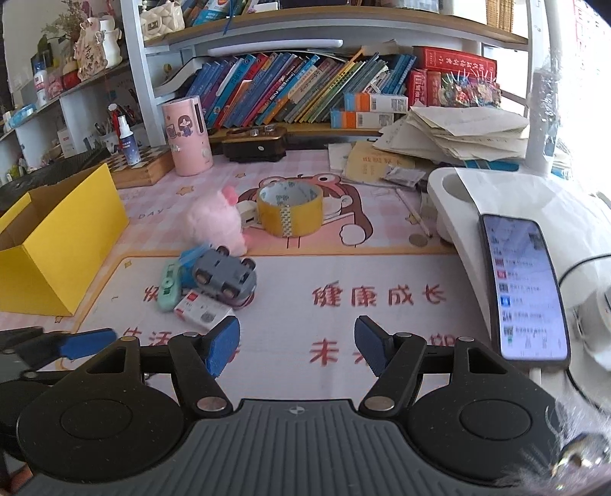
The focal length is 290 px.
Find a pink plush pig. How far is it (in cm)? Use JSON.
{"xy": [218, 225], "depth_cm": 29.6}
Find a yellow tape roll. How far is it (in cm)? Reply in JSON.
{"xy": [290, 210], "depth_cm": 33.5}
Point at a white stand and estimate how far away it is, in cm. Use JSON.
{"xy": [454, 198], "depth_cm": 28.1}
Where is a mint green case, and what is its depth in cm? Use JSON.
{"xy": [169, 287], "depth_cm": 28.6}
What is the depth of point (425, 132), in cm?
44.0
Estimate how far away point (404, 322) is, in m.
0.246
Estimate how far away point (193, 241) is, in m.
0.298
